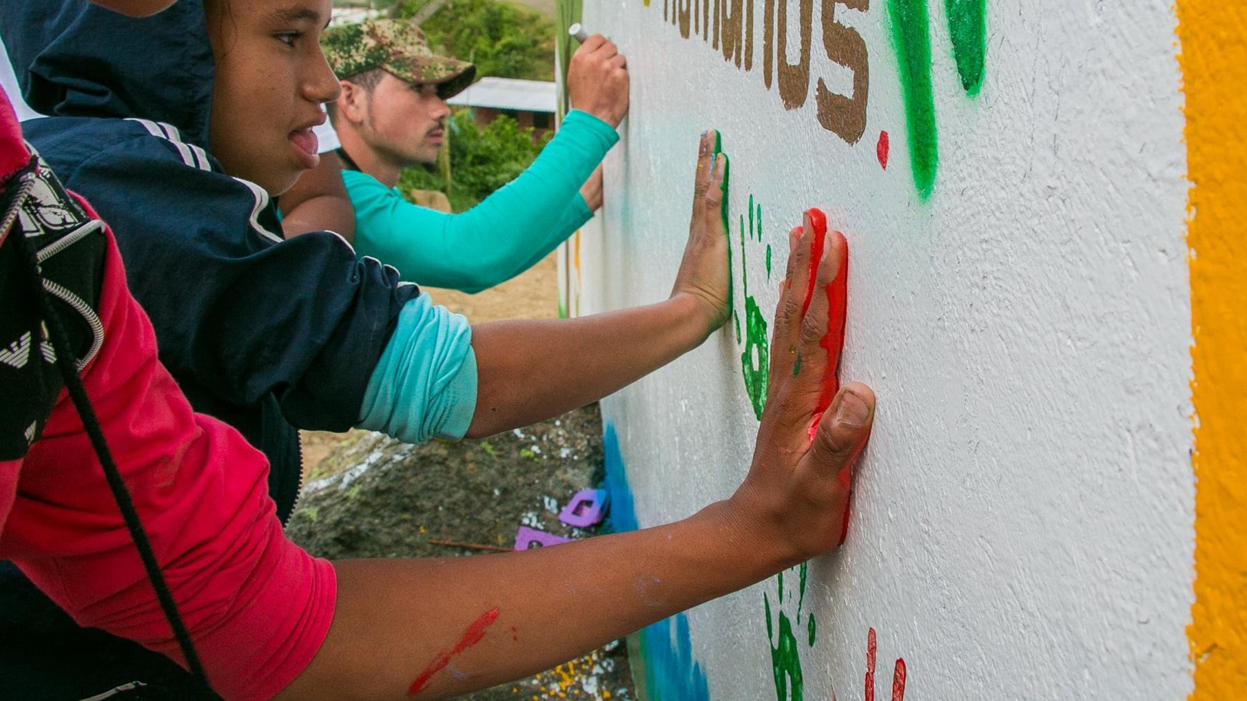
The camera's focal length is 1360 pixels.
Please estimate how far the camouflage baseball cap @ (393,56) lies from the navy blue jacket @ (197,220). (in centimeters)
110.3 cm

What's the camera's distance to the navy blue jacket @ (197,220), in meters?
0.948 m

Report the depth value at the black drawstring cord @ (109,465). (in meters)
0.815 m

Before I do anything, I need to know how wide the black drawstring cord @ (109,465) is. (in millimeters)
6 mm

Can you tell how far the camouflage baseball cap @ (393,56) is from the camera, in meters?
2.019 m

